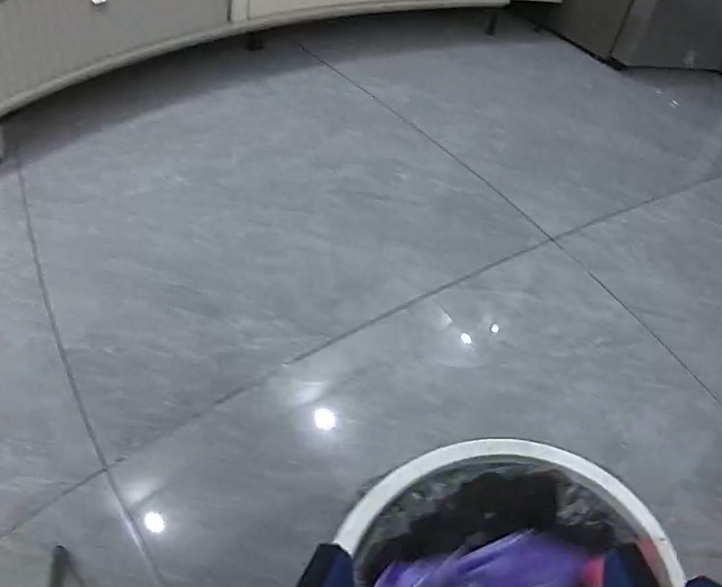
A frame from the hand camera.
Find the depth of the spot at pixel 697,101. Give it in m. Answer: 1.649m
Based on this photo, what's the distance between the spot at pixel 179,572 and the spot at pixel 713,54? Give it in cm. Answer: 252.1cm
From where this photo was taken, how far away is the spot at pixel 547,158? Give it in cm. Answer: 112.7cm
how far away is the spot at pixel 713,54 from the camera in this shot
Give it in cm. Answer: 182.7cm
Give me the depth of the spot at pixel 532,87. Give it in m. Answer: 1.395m
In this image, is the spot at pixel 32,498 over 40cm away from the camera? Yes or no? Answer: yes
